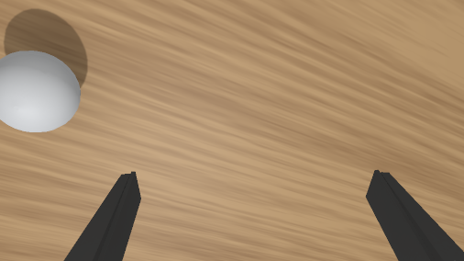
Prompt: In which lateral direction, left or right, does the ball sit relative to the gripper? Answer in a sentence.
Response: The ball is positioned to the gripper's left.

Prompt: gap between jaw tips and the point at (435,49)? Answer in a sentence.
Response: The distance separating the point at (435,49) from the fingertips is 253mm.

Prompt: the depth at the ball? Answer in a sentence.
Response: In this image, the depth of the ball is roughly 196mm.

